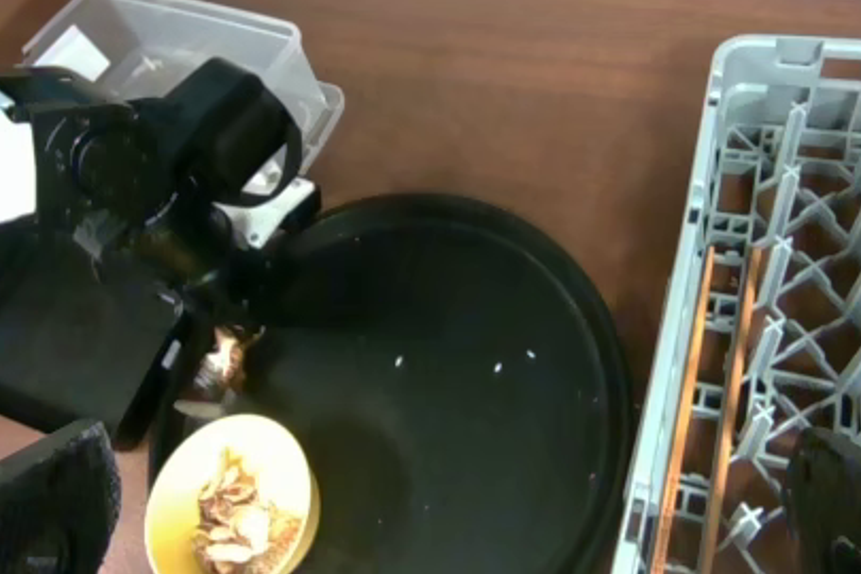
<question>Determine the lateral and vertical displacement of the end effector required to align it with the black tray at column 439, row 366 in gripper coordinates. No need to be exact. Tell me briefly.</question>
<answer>Move the gripper 4 millimetres left and 258 millimetres down.</answer>
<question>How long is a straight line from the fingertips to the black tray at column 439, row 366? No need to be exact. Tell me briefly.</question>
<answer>The black tray at column 439, row 366 is 439 millimetres away.</answer>
